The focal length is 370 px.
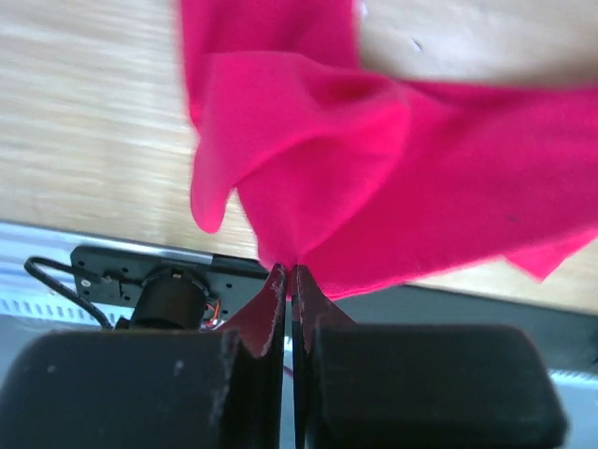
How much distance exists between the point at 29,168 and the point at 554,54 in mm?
401

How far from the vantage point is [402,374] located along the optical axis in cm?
3.2

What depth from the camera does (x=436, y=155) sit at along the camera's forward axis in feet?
0.925

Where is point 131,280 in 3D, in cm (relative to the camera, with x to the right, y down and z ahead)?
(-16.8, 5.3, 36.3)

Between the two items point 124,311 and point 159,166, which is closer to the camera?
point 159,166

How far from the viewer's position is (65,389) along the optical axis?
1.20 inches

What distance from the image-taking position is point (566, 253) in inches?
13.09

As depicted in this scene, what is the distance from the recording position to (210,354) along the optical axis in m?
0.033

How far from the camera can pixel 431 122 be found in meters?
0.268

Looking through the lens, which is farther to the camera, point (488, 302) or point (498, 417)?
point (488, 302)

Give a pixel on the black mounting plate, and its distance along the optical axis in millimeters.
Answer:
(121, 271), 357 millimeters

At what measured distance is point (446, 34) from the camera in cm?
23.8

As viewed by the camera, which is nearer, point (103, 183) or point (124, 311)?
point (103, 183)

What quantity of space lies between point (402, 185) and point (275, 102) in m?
0.135

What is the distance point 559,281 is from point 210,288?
14.15 inches

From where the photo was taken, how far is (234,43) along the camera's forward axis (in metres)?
0.235

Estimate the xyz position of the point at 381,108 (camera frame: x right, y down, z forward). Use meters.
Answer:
(0.052, -0.075, 0.233)

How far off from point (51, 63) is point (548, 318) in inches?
20.59
